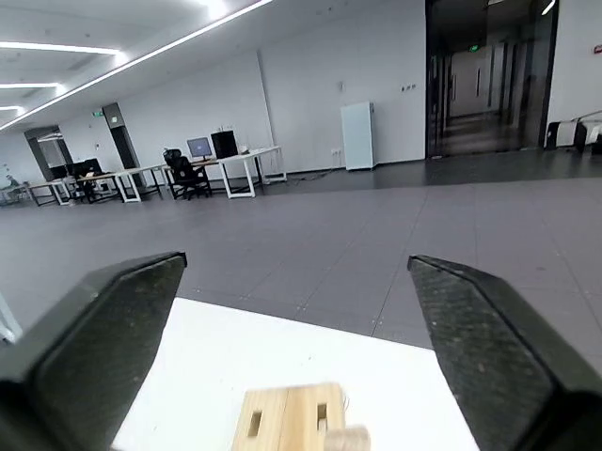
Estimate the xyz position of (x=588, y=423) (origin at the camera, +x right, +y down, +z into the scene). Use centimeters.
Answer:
(4.8, 3.0, 4.5)

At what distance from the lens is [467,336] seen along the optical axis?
0.230 ft

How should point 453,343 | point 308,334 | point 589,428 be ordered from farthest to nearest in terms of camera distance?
point 308,334, point 453,343, point 589,428

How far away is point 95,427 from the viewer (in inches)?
2.29

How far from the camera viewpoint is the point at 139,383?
75 millimetres

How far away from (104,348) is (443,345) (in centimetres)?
8.5

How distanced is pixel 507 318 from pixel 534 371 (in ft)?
0.036

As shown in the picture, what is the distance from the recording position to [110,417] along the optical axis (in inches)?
2.47

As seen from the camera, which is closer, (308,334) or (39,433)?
(39,433)

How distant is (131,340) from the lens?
71 mm

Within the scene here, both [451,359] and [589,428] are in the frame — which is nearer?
[589,428]

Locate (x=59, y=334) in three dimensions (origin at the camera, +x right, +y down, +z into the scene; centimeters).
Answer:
(-4.4, 1.7, 5.3)

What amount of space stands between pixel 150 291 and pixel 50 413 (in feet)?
0.116

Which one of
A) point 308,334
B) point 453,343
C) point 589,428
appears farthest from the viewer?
point 308,334

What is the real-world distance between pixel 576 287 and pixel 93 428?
6.212ft

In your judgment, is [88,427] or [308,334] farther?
[308,334]

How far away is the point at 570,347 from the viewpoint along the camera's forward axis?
0.053 meters

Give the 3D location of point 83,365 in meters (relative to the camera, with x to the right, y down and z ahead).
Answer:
(-0.043, 0.025, 0.056)

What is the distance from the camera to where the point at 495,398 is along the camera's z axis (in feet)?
0.202

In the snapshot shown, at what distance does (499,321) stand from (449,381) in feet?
0.089

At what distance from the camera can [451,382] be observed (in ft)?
0.253

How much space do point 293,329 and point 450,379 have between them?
0.479 metres

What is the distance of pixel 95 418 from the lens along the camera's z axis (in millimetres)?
58
